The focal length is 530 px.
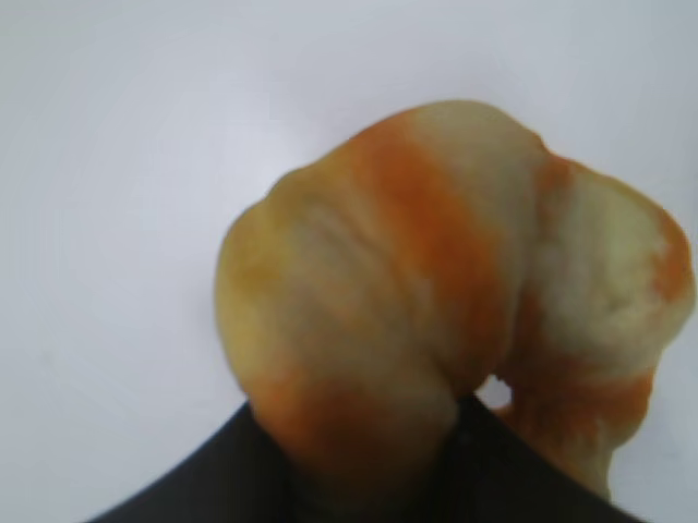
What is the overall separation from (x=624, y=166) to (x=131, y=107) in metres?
0.196

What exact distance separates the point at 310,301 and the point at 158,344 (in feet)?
0.500

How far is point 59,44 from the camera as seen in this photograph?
0.694 feet

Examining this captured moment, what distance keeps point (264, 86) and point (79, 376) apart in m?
0.136

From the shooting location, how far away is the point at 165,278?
21.3 cm

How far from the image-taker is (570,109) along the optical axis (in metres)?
0.215

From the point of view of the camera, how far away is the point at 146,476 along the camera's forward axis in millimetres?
214

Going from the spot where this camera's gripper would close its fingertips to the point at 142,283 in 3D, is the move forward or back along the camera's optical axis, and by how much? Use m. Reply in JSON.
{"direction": "forward", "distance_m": 0.093}

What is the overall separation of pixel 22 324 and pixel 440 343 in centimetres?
19.0

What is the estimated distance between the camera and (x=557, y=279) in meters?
0.112

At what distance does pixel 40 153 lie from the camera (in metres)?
0.212

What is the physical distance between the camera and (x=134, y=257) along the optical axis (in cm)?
21.2

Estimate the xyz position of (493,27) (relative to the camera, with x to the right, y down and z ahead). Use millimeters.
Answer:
(57, -85, 214)

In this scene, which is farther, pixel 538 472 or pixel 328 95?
pixel 328 95

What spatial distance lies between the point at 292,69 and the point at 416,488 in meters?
0.170

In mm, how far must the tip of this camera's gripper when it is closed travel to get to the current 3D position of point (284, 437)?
41

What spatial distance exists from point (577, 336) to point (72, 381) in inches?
7.43

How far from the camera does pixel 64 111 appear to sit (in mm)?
212

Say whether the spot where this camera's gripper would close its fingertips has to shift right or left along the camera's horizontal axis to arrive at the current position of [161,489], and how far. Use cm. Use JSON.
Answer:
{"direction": "left", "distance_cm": 2.6}

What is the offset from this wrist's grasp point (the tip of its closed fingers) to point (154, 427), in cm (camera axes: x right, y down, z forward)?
(-8.0, 3.7, 9.4)

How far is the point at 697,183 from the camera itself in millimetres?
216

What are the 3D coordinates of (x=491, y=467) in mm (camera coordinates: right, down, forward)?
(19, 30, 73)

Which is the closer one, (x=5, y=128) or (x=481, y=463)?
(x=481, y=463)

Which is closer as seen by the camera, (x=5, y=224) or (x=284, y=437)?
(x=284, y=437)

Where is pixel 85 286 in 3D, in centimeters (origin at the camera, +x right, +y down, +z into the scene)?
(-10.4, 1.7, 21.2)
